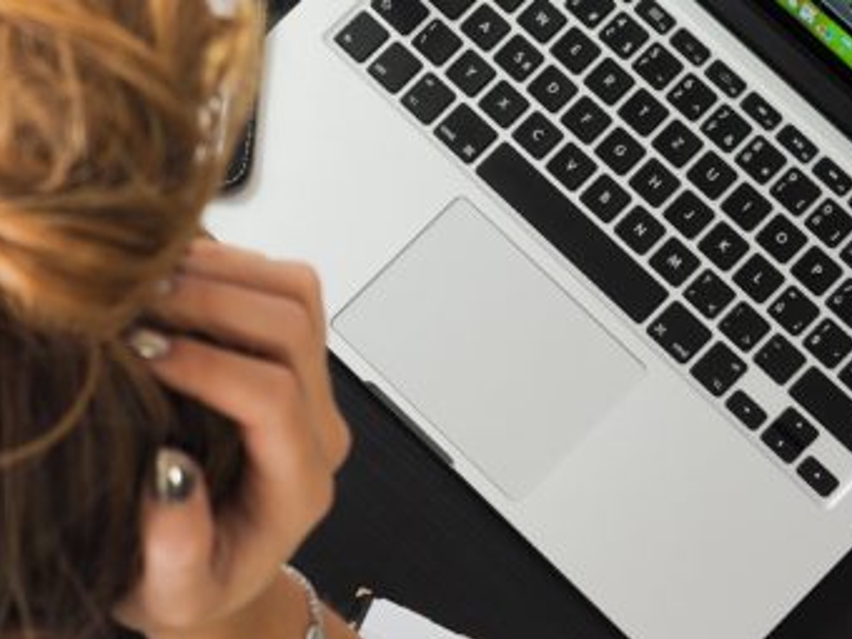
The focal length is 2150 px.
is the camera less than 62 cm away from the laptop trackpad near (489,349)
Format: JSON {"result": false}
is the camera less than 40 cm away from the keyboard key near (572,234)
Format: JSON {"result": false}
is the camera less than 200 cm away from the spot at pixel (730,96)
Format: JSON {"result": true}
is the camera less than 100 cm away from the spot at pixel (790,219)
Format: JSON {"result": true}
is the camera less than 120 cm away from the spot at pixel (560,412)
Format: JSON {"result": true}
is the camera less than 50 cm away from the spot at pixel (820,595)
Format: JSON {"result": false}
